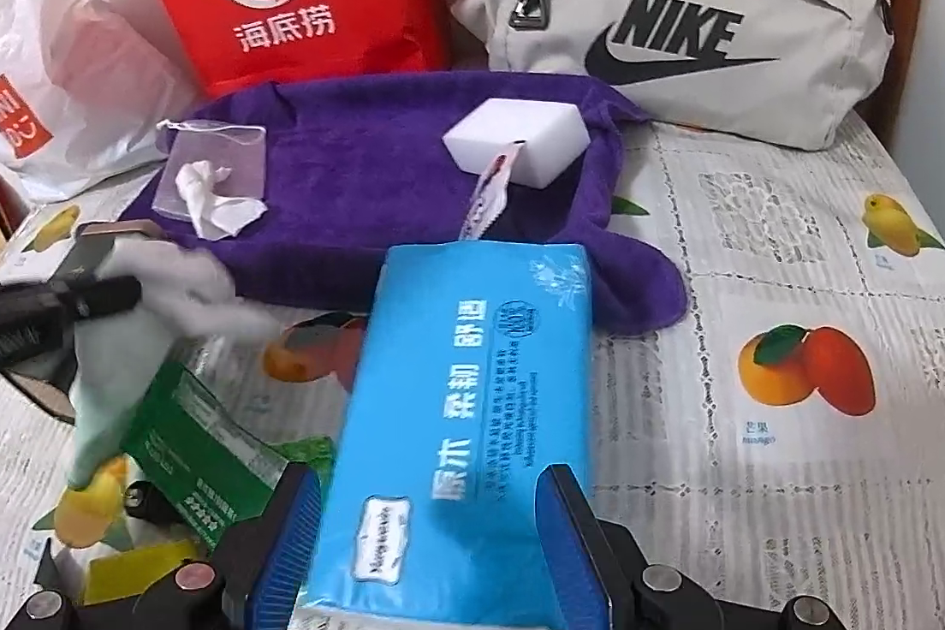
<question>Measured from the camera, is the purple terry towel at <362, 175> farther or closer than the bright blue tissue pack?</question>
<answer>Farther</answer>
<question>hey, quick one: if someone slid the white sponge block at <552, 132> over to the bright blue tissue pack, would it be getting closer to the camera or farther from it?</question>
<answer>Closer</answer>
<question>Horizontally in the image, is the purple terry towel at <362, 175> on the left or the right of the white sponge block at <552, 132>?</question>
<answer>Left</answer>
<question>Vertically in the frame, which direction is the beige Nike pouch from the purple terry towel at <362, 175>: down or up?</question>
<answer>Up</answer>
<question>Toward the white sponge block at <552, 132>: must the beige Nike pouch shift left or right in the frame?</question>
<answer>Left</answer>
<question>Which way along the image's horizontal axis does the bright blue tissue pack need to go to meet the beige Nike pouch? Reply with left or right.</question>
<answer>Right</answer>
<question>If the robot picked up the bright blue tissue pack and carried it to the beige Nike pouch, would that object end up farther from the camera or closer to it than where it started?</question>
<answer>Farther</answer>
